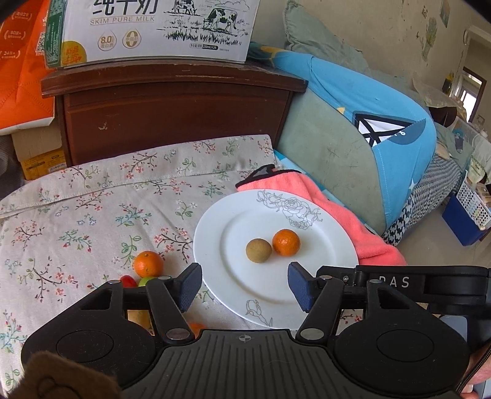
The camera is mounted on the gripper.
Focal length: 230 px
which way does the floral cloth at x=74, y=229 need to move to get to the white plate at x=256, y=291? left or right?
right
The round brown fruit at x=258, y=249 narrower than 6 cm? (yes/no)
yes
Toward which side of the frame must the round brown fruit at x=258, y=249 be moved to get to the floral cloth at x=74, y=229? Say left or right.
left
